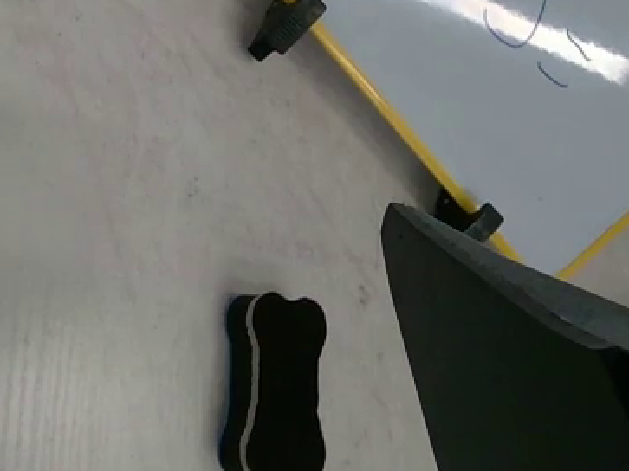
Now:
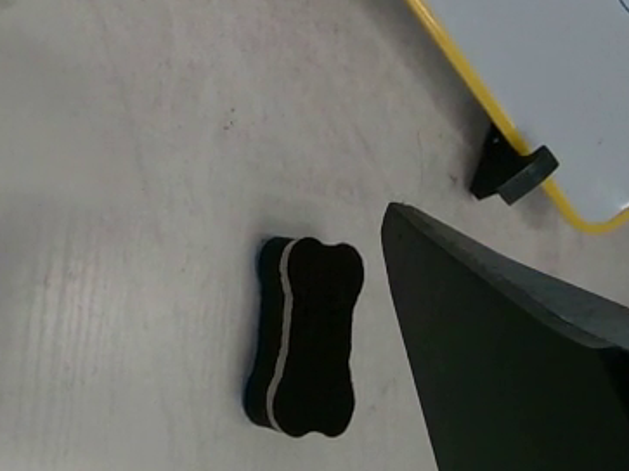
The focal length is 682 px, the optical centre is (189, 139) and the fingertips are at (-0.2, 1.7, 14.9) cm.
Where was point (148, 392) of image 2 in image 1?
[125, 446]
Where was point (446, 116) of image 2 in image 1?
[397, 181]
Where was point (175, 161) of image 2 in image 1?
[145, 226]
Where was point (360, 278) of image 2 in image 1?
[323, 331]
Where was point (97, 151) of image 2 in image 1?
[72, 217]
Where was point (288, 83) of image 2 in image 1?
[246, 154]
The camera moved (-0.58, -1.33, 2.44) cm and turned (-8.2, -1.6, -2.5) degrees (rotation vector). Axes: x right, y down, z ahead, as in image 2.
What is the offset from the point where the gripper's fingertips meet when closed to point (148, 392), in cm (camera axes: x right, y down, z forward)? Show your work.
Match in image 1: (125, 446)
Lens distortion: small
With the camera's turn undone = (125, 446) rotated by (8.2, 1.6, 2.5) degrees = (136, 332)
Shift in y = 332 - 392 = -60 px
Pixels from centre = 332 - 139 = 193 px
Depth = (focal length * move down - pixels from centre * move ahead) / shift = (682 * (-1.33) - 193 * 2.44) / (-60) = (-907.06 - 470.92) / (-60) = -1377.98 / (-60) = 23.0 cm
Right of the camera = (x - centre x) * depth / focal length = (148 - 189) * 23.0 / 682 = -1.4 cm
Down from the camera = (y - centre y) * depth / focal length = (392 - 139) * 23.0 / 682 = 8.5 cm
From the fingertips = (right, down, depth) - fingertips = (-1.4, 8.5, 23.0) - (-0.2, 1.7, 14.9) = (-1.2, 6.8, 8.1) cm
If I closed now, would that point be between the fingertips? no
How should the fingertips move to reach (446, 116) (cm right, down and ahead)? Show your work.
Match in image 1: (397, 181)
Lens distortion: small
With the camera's turn undone = (397, 181) rotated by (8.2, 1.6, 2.5) degrees = (418, 93)
Shift in x = 418 - 446 = -28 px
Pixels from centre = 418 - 189 = 229 px
Depth = (focal length * move right - pixels from centre * move ahead) / shift = (682 * (-0.58) - 229 * 2.44) / (-28) = (-395.56 - 558.76) / (-28) = -954.32 / (-28) = 34.1 cm
Right of the camera = (x - centre x) * depth / focal length = (446 - 189) * 34.1 / 682 = 12.9 cm
Down from the camera = (y - centre y) * depth / focal length = (116 - 139) * 34.1 / 682 = -1.2 cm
From the fingertips = (right, down, depth) - fingertips = (12.9, -1.2, 34.1) - (-0.2, 1.7, 14.9) = (13.1, -2.9, 19.2) cm
If I closed now, would that point be between the fingertips? no
